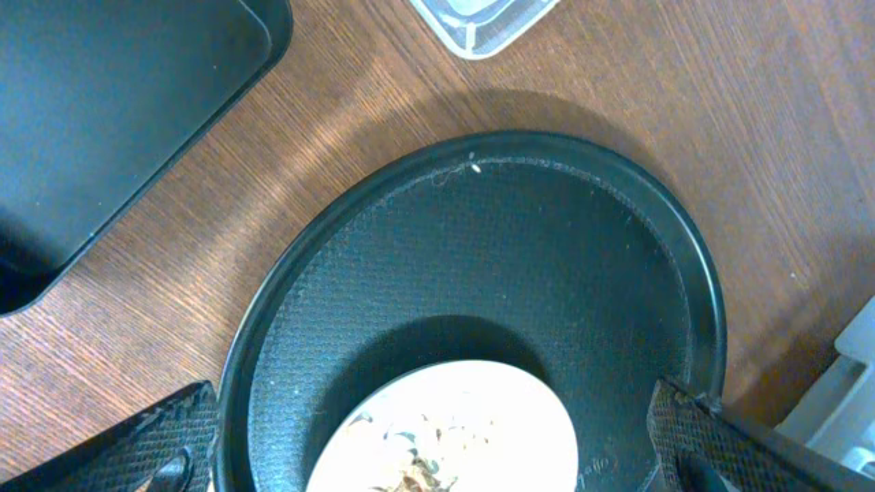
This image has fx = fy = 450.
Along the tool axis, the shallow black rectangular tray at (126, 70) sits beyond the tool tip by 15.2 centimetres.
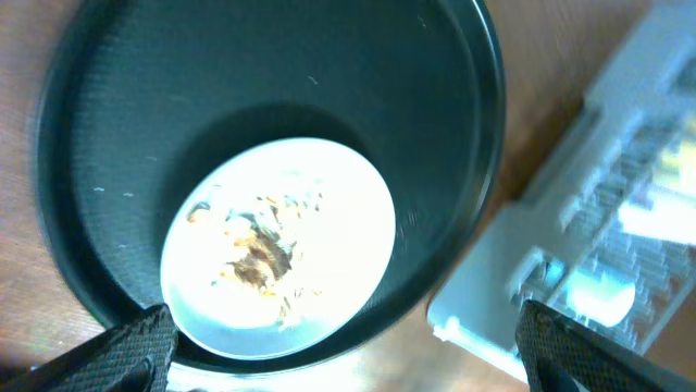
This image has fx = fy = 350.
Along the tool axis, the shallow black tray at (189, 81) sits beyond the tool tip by 15.1 centimetres.
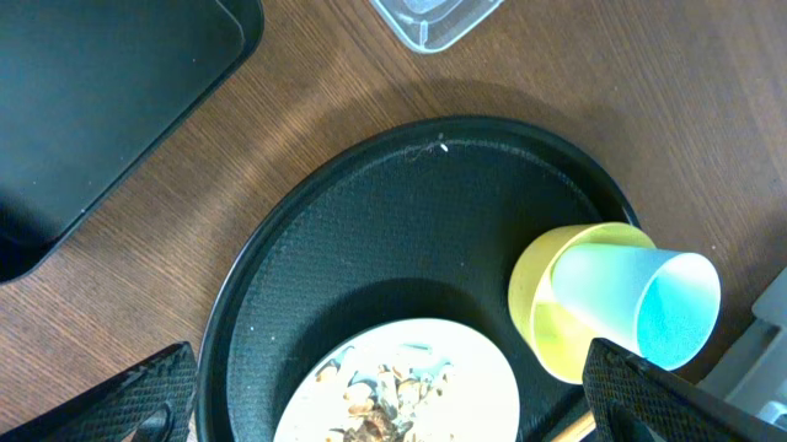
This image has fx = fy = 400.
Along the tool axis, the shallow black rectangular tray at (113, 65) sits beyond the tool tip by 15.2 centimetres.
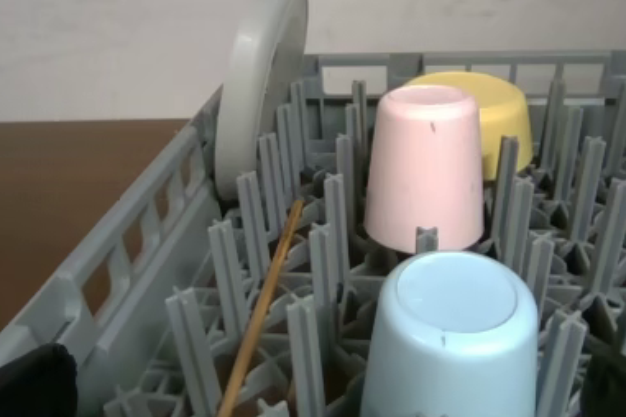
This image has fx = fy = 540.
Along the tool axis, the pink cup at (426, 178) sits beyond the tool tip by 20.0 centimetres.
